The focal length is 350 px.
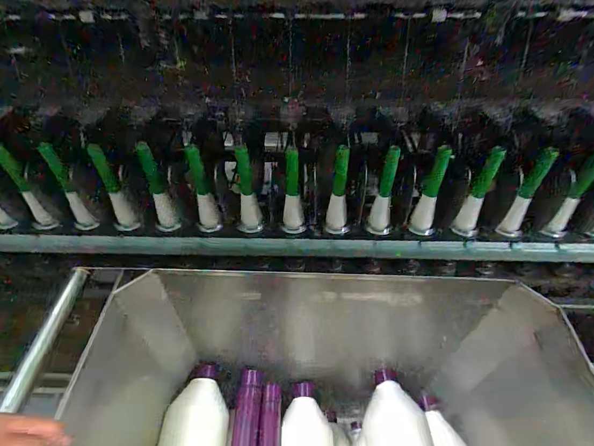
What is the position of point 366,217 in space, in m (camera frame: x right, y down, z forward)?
(0.110, -0.008, 0.557)

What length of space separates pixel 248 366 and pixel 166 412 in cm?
15.5

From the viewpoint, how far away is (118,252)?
58.3 cm

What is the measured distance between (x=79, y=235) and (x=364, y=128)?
48.7 centimetres

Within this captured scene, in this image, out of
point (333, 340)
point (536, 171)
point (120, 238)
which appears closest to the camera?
point (536, 171)

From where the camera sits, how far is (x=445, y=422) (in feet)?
2.181

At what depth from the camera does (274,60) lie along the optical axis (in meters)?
0.478

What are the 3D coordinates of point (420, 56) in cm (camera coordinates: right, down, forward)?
(16.0, -21.6, 45.3)

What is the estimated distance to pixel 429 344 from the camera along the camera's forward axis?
23.51 inches

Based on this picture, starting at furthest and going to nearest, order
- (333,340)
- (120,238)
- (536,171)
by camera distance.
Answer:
(333,340), (120,238), (536,171)

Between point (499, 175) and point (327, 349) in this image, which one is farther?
point (327, 349)

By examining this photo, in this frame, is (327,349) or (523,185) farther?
(327,349)

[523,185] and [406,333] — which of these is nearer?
[523,185]

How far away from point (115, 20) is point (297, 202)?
0.329 m

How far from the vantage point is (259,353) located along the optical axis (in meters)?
0.640

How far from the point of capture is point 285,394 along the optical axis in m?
0.692

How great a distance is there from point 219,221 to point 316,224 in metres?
0.158

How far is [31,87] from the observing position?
0.487 metres

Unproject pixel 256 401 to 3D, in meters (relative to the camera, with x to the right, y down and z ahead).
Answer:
(-0.076, 0.334, 0.655)

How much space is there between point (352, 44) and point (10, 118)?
1.645ft

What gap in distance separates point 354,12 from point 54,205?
0.535 meters

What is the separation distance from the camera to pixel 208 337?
0.594 m

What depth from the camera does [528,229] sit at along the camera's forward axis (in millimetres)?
545
